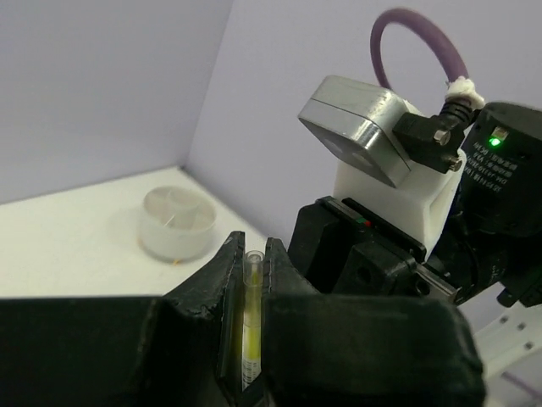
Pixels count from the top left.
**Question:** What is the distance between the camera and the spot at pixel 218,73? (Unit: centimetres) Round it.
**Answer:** 85 centimetres from the camera.

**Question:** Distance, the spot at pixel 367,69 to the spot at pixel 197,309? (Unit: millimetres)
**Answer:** approx 684 millimetres

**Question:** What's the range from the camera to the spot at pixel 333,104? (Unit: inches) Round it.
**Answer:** 5 inches or so.

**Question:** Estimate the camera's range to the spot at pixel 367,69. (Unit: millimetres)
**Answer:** 652 millimetres, roughly.

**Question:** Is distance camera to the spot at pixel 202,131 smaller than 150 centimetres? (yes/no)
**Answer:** Yes.

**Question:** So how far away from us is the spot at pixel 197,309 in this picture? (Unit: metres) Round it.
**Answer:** About 0.07 metres from the camera.

